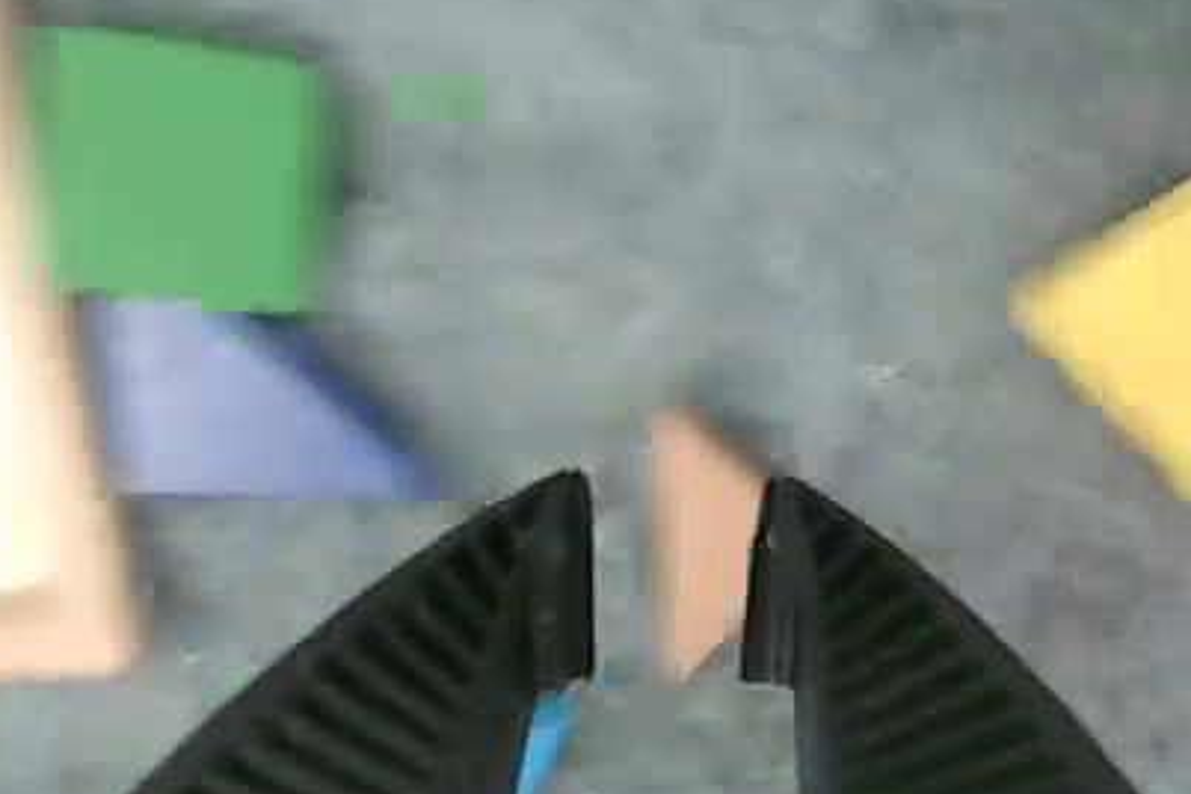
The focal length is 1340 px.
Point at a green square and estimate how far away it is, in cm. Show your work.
Location: (191, 164)
Edges: (41, 155), (333, 188)
Span in the image = √((333 − 41)² + (188 − 155)²) = 294 px
Real span ≈ 3.9 cm
Depth = focal length × real span ÷ span in the image = 1340 × 3.9 ÷ 294 = 17.8 cm
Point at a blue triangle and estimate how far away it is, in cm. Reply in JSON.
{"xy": [217, 401], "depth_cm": 20.6}
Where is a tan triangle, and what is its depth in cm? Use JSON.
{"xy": [712, 487], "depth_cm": 21.4}
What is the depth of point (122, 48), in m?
0.181
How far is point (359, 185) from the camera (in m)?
0.199
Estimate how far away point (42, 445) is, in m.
0.206
